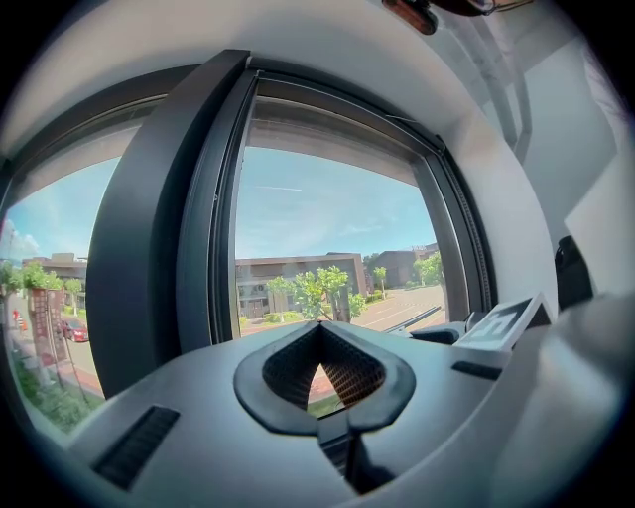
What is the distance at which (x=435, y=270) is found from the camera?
0.59 meters

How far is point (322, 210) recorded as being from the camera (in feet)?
1.46

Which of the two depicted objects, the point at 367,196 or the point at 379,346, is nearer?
the point at 379,346

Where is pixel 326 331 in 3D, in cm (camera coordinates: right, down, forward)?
(0.5, 5.6, 9.3)

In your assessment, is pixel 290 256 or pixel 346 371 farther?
pixel 290 256

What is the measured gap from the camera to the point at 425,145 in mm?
453

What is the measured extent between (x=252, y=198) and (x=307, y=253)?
0.21 metres

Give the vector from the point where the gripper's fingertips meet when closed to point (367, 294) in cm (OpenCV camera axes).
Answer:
(14.7, 9.1, 34.1)

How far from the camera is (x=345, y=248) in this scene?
0.45 meters

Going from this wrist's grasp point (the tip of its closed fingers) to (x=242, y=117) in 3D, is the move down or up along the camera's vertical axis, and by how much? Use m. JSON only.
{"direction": "up", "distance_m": 0.286}

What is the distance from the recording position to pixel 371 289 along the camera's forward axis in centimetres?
45.9

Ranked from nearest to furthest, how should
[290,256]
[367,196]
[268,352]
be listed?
[268,352]
[290,256]
[367,196]

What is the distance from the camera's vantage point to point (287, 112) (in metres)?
0.38

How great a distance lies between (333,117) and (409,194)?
454 millimetres

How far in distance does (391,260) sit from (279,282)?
38.7 cm

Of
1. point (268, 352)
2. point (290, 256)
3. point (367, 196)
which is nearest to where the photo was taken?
point (268, 352)

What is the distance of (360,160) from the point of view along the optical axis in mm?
526

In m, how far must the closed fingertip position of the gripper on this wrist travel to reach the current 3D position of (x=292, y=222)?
0.33

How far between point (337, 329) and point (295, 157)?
1.620 feet

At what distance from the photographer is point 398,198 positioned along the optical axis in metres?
0.57

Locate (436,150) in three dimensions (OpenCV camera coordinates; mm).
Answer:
(518, -437, 487)

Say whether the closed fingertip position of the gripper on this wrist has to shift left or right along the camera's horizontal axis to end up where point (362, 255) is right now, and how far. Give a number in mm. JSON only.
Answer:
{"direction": "right", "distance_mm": 132}

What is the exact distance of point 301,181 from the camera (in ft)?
1.41

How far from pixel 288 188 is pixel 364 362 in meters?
0.44

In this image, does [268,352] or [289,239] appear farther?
[289,239]

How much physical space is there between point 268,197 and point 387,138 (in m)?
0.54

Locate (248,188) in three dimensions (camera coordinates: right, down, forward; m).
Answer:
(-0.192, -0.167, 0.370)
